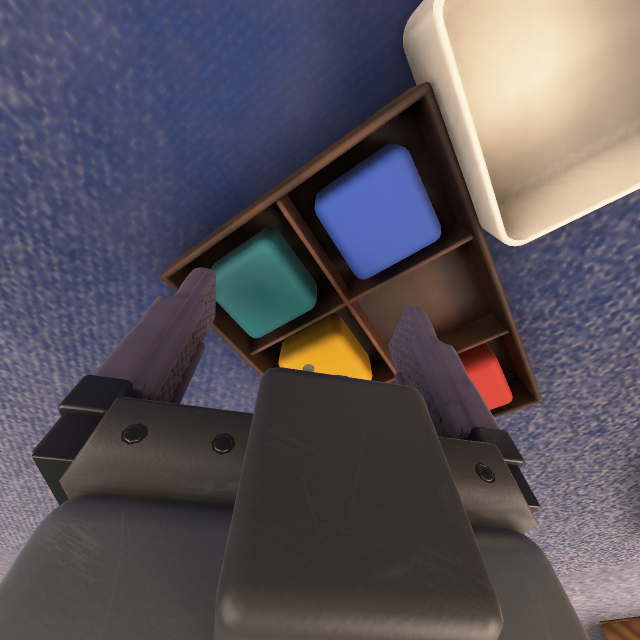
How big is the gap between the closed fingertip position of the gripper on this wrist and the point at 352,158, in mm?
83

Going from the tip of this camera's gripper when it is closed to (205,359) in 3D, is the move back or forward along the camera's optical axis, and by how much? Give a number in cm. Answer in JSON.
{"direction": "forward", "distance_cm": 8.4}

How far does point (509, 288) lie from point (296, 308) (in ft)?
0.473

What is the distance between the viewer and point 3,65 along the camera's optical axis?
5.63 inches

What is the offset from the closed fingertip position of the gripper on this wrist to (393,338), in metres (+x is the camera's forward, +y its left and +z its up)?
(0.007, -0.045, -0.015)

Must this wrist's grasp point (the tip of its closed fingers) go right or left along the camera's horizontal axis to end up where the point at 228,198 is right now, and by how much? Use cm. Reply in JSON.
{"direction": "left", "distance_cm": 4.7}

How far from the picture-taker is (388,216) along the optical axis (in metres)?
0.146

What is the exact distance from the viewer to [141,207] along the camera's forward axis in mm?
178

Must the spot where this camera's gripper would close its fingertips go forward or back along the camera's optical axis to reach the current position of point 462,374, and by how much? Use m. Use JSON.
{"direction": "back", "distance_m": 0.040}

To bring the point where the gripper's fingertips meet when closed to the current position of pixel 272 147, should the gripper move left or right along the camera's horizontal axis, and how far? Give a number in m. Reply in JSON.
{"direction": "left", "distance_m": 0.020}

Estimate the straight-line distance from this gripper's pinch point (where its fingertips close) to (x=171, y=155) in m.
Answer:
0.112

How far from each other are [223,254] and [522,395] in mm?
237

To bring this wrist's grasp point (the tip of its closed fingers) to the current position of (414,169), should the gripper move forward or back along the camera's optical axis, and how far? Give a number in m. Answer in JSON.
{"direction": "back", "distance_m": 0.022}

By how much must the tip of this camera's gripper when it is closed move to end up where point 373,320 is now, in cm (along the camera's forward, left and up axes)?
(5.6, -4.3, -0.5)

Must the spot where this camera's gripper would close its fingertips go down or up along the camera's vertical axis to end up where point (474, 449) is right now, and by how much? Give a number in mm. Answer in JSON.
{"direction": "down", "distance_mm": 38}

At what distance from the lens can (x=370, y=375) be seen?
207 mm

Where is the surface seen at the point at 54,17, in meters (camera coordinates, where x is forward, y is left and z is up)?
(0.134, 0.117, 0.133)

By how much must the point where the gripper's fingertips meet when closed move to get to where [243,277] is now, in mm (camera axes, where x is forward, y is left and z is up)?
(6, 36, 18)

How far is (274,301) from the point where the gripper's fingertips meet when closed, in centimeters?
2.6

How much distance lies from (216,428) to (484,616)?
2.11 inches
